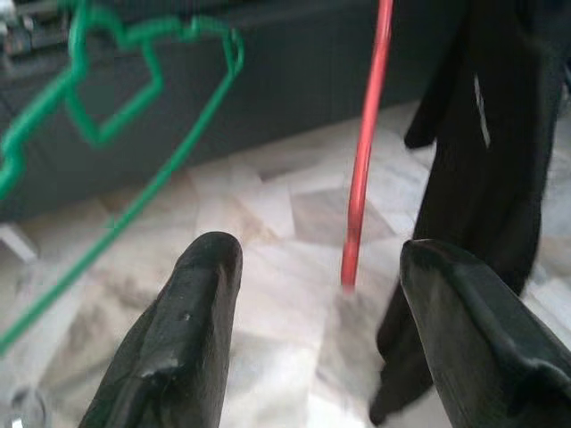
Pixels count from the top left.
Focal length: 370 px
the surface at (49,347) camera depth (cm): 89
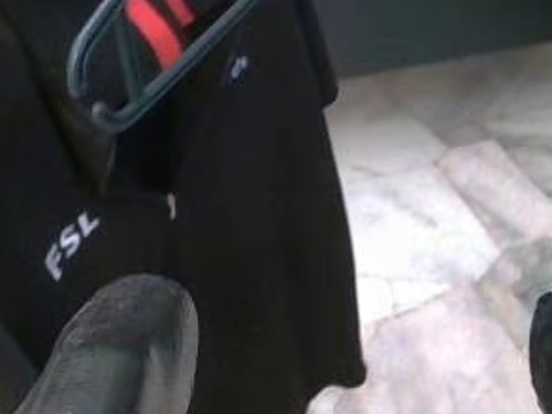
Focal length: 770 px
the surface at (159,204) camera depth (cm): 49
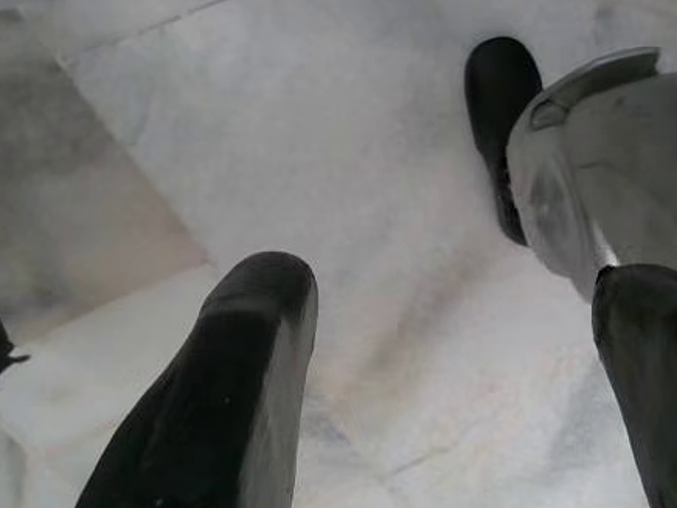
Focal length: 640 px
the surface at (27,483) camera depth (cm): 76
